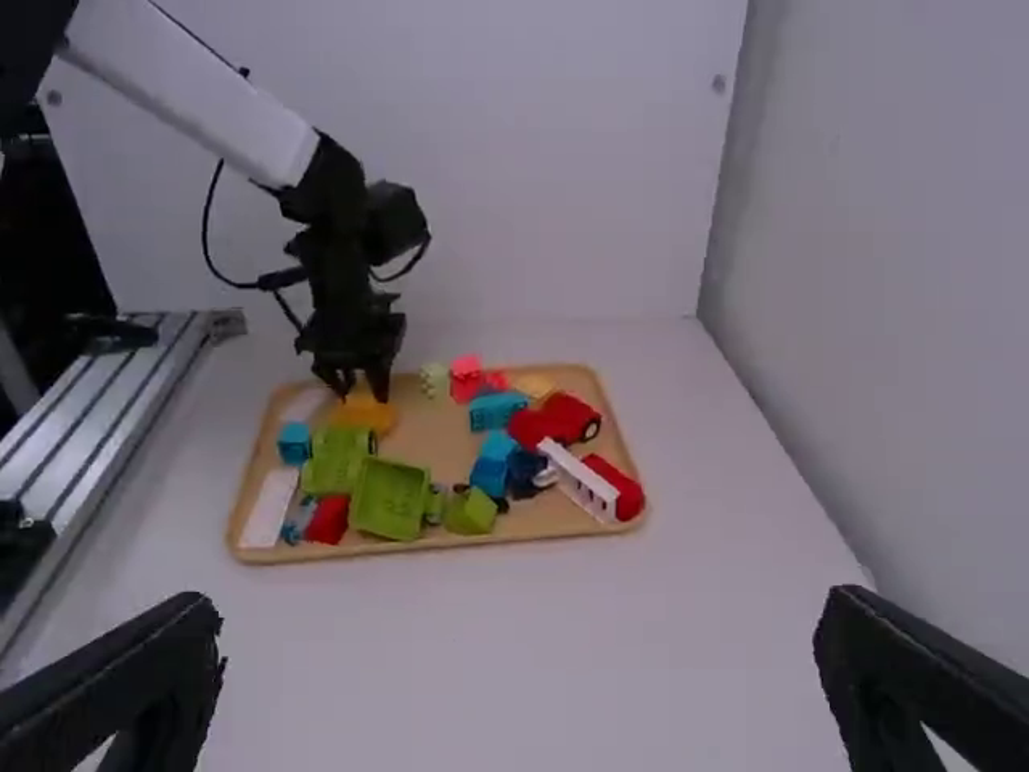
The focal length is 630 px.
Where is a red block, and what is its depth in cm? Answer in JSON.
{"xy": [330, 521], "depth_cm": 54.5}
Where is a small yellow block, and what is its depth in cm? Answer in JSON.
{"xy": [359, 410], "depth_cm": 67.1}
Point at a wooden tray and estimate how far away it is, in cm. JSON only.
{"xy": [430, 438], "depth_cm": 67.2}
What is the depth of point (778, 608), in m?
0.504
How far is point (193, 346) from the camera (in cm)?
78.4
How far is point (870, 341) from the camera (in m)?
0.558
